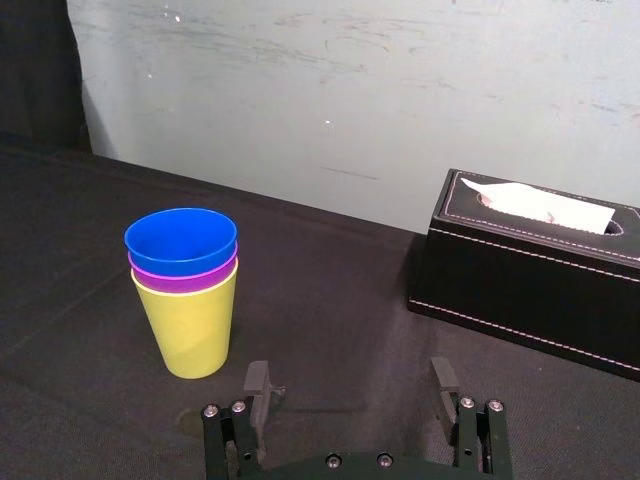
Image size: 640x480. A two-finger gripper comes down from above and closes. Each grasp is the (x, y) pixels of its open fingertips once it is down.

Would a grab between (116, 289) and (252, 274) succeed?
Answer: Yes

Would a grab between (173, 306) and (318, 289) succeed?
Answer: No

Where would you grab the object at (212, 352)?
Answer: [[112, 281], [253, 263]]

